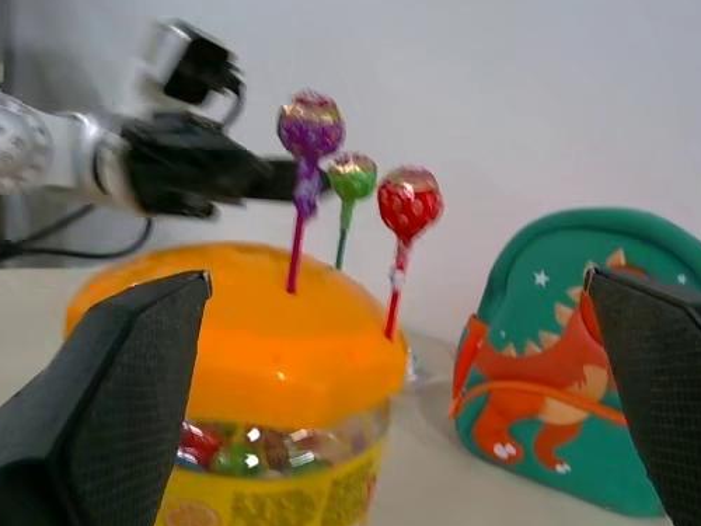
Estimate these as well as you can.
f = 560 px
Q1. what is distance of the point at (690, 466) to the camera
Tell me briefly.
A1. About 69 mm.

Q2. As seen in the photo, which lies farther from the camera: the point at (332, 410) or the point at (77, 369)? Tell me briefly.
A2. The point at (332, 410).

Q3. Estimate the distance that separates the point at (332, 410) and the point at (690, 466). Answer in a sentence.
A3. It's about 145 mm.

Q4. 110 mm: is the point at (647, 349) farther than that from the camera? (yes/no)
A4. no

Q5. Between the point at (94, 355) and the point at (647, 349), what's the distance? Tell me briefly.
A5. About 76 mm.

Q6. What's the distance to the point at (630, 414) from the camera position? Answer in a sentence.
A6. That's 84 mm.

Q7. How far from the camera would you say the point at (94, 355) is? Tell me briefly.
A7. Looks like 67 mm.

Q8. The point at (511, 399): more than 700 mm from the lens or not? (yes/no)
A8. no

